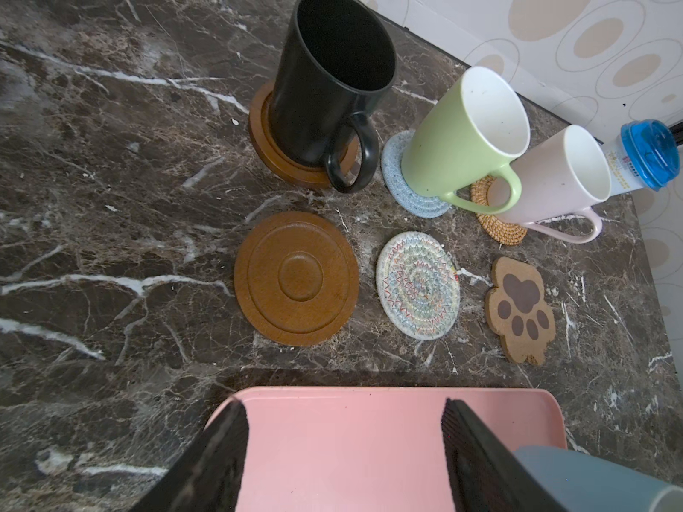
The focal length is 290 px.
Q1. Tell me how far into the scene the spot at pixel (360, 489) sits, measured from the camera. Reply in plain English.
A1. Depth: 9.1 inches.

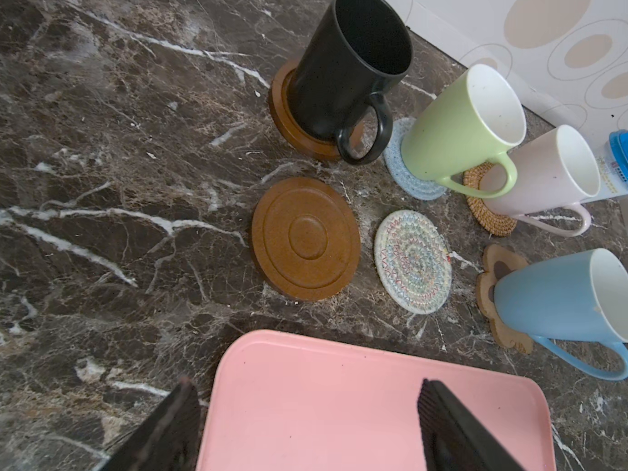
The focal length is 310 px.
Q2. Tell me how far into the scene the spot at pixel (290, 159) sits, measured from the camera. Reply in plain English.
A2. Depth: 11.9 inches.

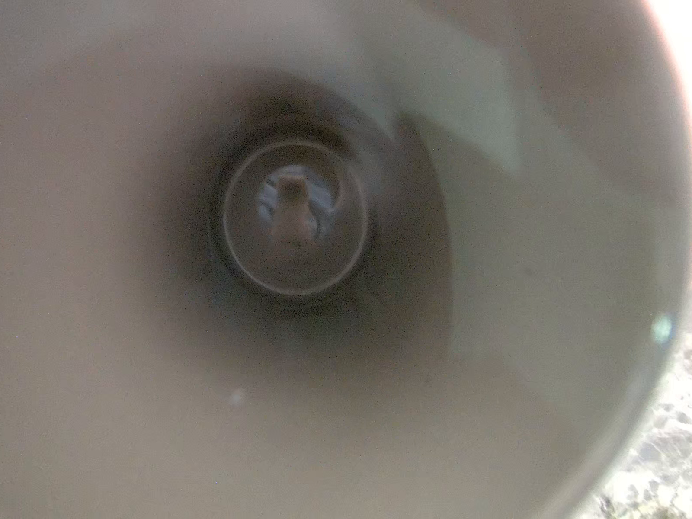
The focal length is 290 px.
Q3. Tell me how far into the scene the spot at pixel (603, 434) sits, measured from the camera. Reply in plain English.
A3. Depth: 1.9 inches.

